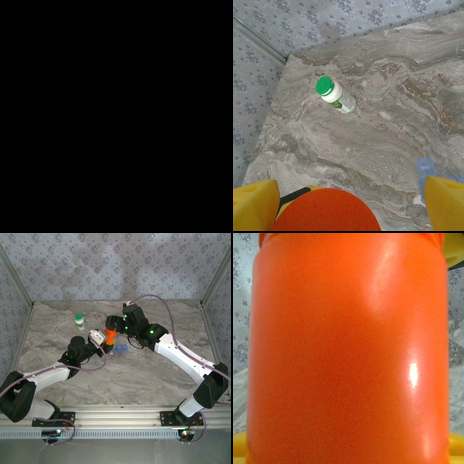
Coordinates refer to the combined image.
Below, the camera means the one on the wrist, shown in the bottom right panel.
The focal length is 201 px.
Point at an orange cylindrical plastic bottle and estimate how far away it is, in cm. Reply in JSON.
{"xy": [346, 360], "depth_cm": 4.5}
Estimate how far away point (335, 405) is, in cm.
4.5
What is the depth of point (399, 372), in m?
0.05
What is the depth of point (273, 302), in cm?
4.9
